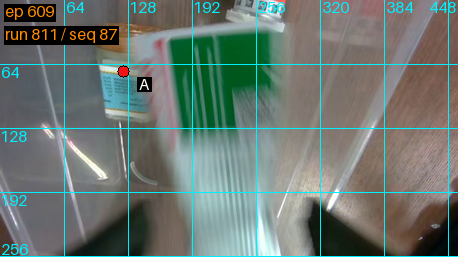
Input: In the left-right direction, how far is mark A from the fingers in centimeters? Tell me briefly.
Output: Around 5.6 centimetres to the left.
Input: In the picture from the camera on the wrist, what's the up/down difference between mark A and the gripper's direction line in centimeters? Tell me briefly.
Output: Moving 4.5 centimetres up aligns it.
